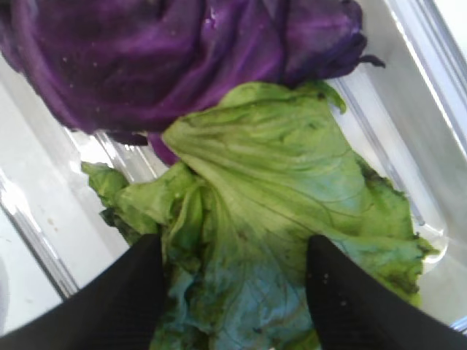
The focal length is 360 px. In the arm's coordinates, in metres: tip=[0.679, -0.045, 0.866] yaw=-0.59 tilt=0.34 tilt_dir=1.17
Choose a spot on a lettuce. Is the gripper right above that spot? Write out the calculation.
Lettuce: pixel (277, 218)
Going straight down, the gripper lands at: (234, 262)
Offset right in the picture ≈ 0.014 m
Offset up in the picture ≈ 0.015 m
Picture right, in the arm's axes = (cos(yaw), sin(yaw)) = (cos(-0.59), sin(-0.59)) = (0.831, -0.556)
Picture up, in the arm's axes = (-sin(yaw), cos(yaw)) = (0.556, 0.831)
Move = offset right × picture right + offset up × picture up = 0.014 × (0.831, -0.556) + 0.015 × (0.556, 0.831) = (0.020, 0.005) m
Target = tip + move = (0.679, -0.045) + (0.020, 0.005) = (0.699, -0.040) m
Length of the move = √(0.020² + 0.005²) = 0.021 m
Lined up (within 0.02 m)? 0.021 ≥ 0.02, so no
